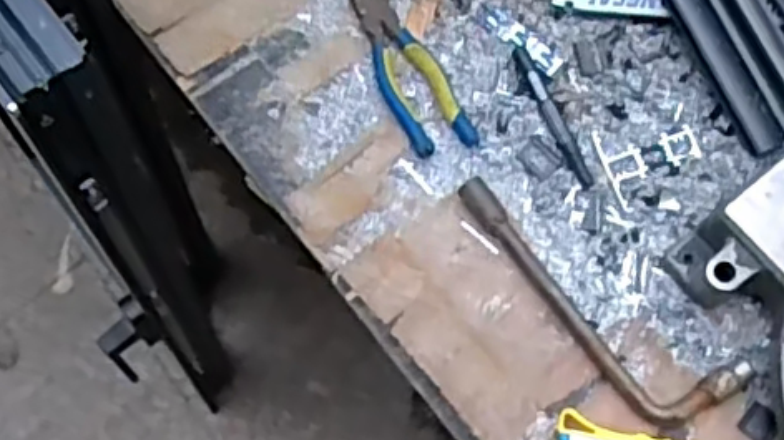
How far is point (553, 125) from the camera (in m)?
0.78
